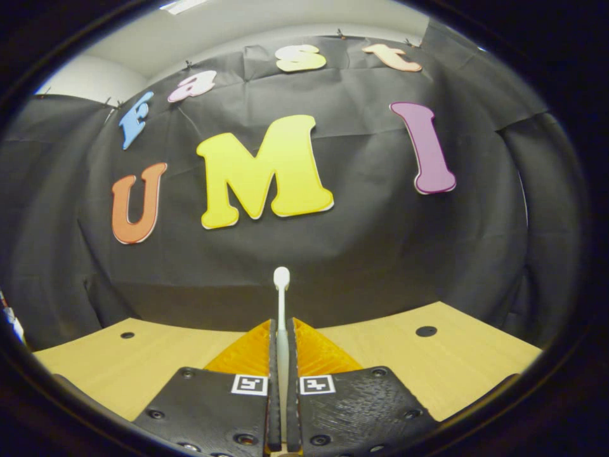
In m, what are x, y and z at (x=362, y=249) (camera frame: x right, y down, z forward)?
(0.143, 0.056, 0.480)

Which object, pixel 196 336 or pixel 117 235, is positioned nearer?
pixel 196 336

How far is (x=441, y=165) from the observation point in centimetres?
42.3

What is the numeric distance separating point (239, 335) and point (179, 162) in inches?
24.88

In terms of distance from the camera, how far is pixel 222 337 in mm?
457

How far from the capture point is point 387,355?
0.31m

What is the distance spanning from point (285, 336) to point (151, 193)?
0.68 meters

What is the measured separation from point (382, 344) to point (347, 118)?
0.65 m

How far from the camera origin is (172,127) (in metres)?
0.55

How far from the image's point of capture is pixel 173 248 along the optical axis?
504 mm

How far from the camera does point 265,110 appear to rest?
51.8 cm

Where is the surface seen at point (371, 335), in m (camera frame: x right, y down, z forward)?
(0.171, 0.293, 0.415)

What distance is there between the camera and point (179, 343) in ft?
1.29

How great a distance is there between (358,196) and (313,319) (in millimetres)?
391

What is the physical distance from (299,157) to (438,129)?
420mm

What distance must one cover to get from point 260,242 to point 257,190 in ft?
0.50

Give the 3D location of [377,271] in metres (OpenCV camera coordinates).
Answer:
(0.190, 0.122, 0.488)

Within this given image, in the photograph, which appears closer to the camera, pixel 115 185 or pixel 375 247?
pixel 375 247

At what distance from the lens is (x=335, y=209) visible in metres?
0.48

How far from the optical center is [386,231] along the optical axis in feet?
1.54
